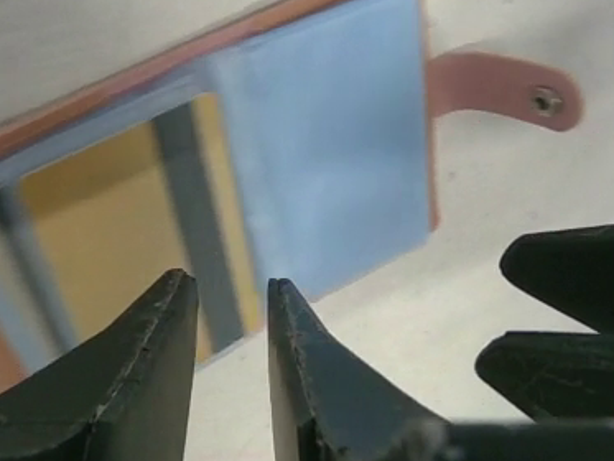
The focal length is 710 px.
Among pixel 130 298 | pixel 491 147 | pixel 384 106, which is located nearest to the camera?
pixel 130 298

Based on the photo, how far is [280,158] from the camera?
8.22 inches

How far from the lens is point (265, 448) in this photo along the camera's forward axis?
0.284 meters

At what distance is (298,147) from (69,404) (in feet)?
0.463

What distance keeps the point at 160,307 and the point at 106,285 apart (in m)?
0.075

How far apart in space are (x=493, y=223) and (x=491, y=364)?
0.144 metres

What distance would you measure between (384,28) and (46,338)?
13.1 centimetres

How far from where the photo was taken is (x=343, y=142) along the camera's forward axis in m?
0.220

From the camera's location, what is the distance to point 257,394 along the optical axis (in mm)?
264

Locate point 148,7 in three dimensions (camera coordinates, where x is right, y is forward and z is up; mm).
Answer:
(-38, 168, 54)

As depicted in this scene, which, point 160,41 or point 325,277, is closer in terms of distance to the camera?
point 160,41

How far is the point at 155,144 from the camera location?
0.179 m

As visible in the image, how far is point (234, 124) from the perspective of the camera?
0.638ft

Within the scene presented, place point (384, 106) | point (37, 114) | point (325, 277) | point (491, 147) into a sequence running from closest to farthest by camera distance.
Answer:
point (37, 114)
point (384, 106)
point (325, 277)
point (491, 147)

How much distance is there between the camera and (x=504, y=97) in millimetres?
243

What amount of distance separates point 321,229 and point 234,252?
33 millimetres

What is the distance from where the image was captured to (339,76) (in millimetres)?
209

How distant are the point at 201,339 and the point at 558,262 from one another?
108 mm

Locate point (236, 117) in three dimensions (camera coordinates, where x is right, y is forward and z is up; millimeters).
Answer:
(-20, 194, 31)

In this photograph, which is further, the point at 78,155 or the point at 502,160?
the point at 502,160

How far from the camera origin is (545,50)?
0.889ft

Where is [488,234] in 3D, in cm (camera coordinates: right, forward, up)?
(7.6, 30.7, -0.1)

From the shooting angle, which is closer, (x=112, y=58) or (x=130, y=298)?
(x=112, y=58)
